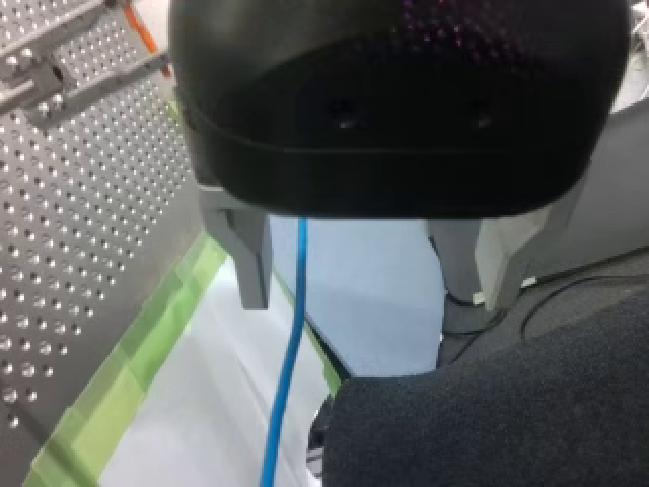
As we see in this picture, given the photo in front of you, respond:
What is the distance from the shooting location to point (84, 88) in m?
0.23

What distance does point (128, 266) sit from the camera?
46.0 cm

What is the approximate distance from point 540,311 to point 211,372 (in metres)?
0.76

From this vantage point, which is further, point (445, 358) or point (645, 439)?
point (445, 358)

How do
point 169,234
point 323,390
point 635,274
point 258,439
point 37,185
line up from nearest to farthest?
point 37,185 < point 169,234 < point 258,439 < point 323,390 < point 635,274

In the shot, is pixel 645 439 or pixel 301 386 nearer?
pixel 645 439

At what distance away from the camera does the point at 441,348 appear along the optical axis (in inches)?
45.46

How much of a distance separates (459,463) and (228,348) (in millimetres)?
290

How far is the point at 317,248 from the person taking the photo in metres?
0.92

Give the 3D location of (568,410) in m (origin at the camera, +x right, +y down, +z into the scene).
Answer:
(0.263, 0.180, 0.658)

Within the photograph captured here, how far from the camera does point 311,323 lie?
84.5 cm

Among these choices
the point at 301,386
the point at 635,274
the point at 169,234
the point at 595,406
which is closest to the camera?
the point at 169,234

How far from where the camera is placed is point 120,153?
1.692 ft

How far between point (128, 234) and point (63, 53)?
151mm

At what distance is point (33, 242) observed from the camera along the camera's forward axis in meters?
0.38

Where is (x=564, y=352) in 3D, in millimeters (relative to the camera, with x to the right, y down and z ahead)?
(287, 130, 731)

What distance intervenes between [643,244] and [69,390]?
1.07 meters

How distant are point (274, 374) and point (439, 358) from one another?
53.7 centimetres

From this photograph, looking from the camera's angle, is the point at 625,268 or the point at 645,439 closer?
the point at 645,439

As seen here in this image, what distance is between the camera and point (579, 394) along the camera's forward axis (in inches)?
26.26

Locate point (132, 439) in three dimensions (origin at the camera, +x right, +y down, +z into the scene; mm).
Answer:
(-122, 125, 392)

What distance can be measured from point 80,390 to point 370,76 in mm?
341

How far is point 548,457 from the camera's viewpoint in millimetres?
632
